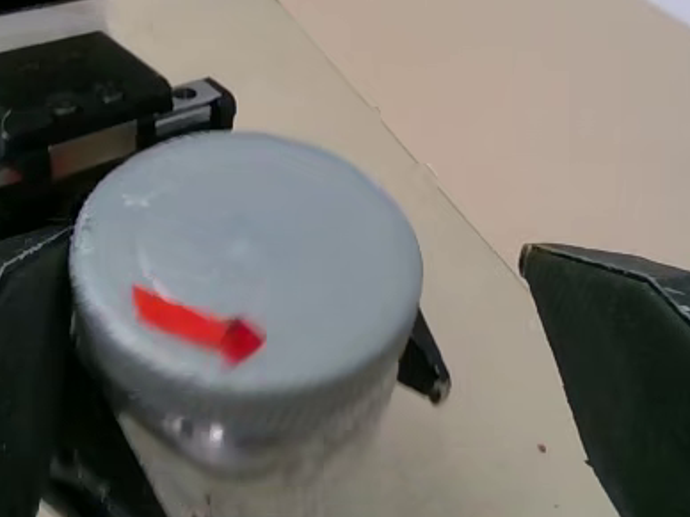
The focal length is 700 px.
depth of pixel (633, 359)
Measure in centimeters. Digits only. 8.2
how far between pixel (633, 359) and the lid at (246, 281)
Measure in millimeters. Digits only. 44
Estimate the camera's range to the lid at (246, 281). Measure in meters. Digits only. 0.087
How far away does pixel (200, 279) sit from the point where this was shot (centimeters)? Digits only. 8.6
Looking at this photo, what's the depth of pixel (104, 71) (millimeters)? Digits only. 129
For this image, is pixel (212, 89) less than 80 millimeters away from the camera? No
